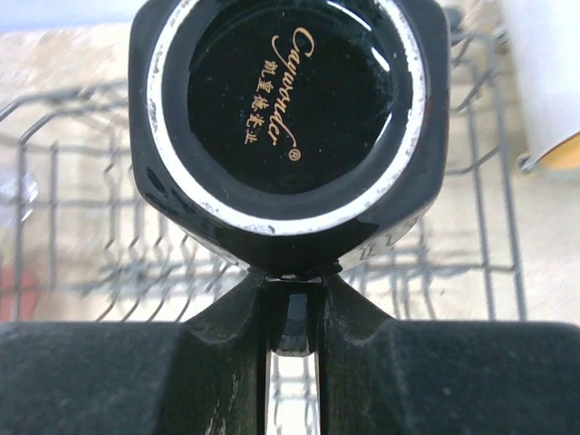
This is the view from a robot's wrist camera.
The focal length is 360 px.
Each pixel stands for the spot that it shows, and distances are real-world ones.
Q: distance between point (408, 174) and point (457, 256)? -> 278 millimeters
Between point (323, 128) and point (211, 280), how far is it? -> 304 millimeters
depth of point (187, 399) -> 45 millimeters
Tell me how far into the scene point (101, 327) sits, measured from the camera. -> 35 millimeters
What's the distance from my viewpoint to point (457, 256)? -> 327 millimeters
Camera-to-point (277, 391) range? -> 342 millimeters
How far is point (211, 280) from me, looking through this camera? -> 364 millimeters
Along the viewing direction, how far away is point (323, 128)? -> 86 millimeters
